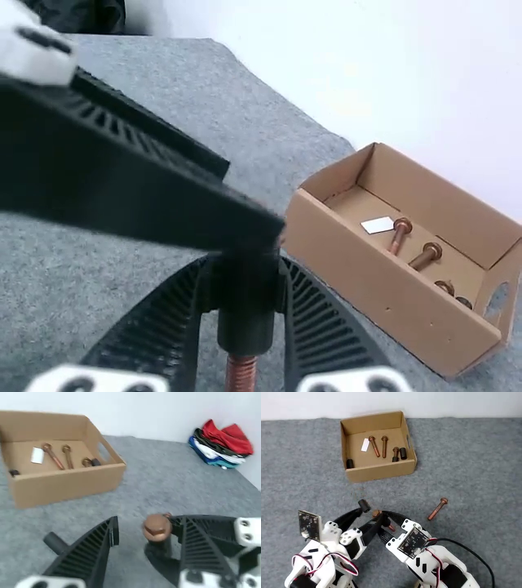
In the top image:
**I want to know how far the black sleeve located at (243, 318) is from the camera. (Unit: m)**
About 0.121 m

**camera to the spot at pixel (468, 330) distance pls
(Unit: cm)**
About 26.5 cm

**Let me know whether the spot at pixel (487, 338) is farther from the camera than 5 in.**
Yes

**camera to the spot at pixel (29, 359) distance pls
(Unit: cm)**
About 22.0 cm

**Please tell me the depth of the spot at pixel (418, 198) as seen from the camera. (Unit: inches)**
About 17.3 in

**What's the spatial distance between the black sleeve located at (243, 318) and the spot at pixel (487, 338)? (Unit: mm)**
About 220 mm

